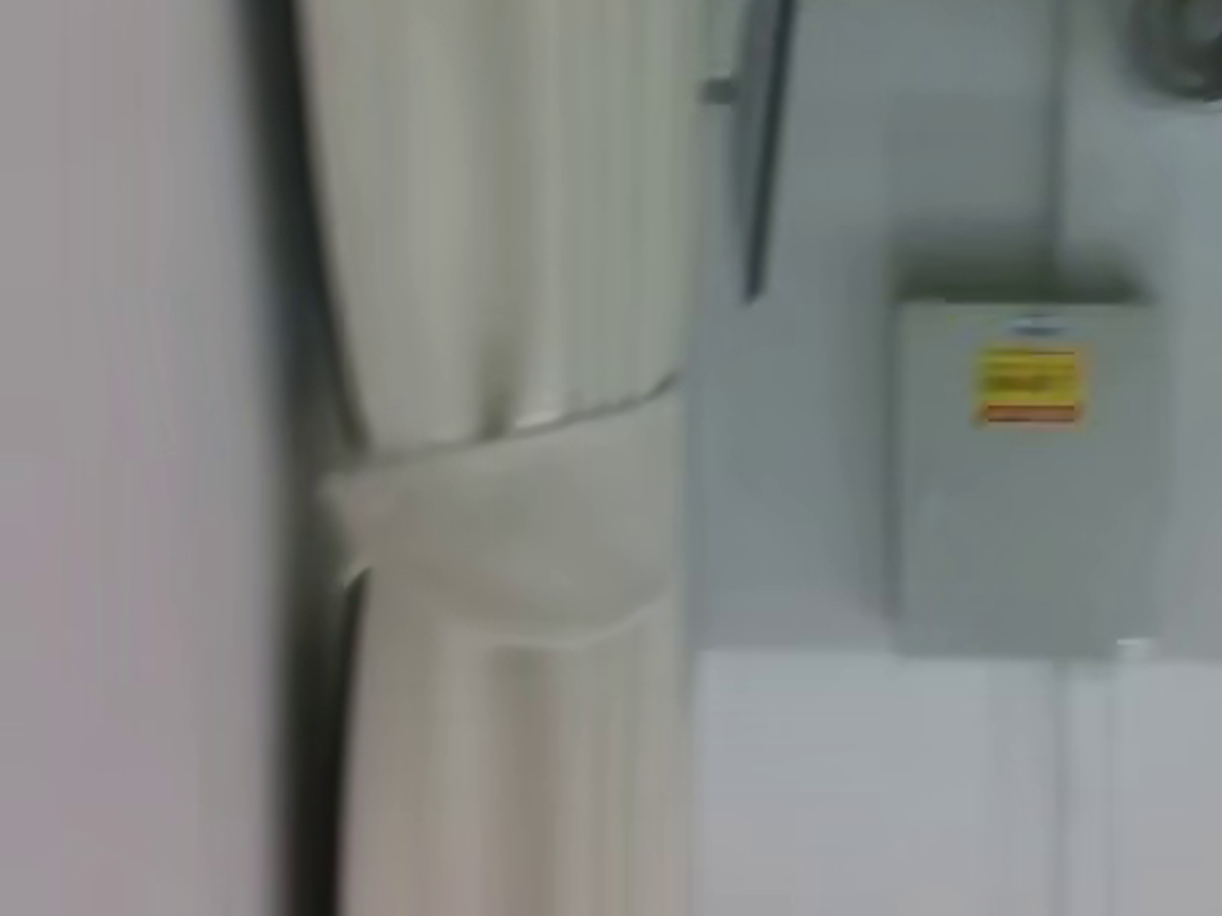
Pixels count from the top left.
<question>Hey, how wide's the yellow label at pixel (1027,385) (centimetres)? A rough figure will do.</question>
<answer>Roughly 19 cm.</answer>
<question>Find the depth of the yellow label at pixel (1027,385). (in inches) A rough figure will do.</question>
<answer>Roughly 119 in.</answer>
